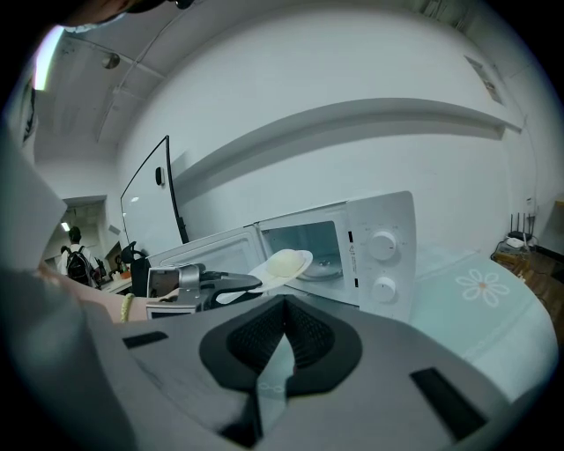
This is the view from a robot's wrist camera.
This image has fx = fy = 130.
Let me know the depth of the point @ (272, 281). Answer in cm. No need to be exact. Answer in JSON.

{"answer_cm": 24}

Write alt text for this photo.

A fisheye view from a gripper holding a white plate with a pale, rounded item in front of an open white microwave.

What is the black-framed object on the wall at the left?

It is a whiteboard.

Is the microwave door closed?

No, the microwave door is open.

